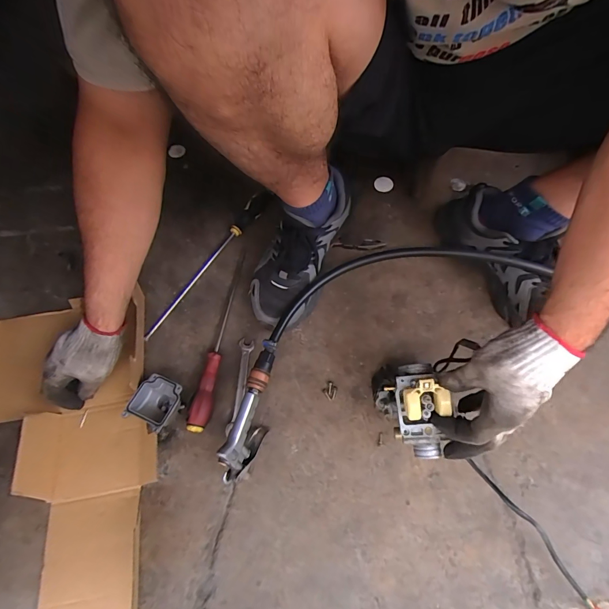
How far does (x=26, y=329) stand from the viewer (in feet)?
1.92

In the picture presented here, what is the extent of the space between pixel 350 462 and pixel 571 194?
439 millimetres

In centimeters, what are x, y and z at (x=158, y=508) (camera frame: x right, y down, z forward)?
(-19.4, 27.3, 46.0)

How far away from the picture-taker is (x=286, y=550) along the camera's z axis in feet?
1.41

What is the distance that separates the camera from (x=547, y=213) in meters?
0.45

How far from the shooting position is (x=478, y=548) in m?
0.42

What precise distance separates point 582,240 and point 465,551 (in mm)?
382

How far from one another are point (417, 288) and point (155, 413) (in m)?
0.45

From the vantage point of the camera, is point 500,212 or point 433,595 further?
point 500,212

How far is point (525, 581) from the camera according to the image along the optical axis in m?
0.41

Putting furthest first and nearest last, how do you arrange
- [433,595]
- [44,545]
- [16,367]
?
[16,367] → [44,545] → [433,595]

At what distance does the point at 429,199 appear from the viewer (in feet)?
2.17

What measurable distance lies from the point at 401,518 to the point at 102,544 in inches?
15.18

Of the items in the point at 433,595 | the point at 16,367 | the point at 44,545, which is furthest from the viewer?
the point at 16,367

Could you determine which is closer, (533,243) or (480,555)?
(480,555)

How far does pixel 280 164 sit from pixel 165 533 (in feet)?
1.55

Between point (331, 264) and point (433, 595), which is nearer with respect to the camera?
point (433, 595)

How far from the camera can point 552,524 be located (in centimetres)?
43.0

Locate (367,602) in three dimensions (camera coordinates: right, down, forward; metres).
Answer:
(0.075, 0.352, 0.407)

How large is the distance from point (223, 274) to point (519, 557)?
577mm

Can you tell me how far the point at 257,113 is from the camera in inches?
8.88

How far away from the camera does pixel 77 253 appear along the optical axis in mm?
651

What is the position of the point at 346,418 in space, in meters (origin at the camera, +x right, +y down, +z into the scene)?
(0.060, 0.163, 0.491)
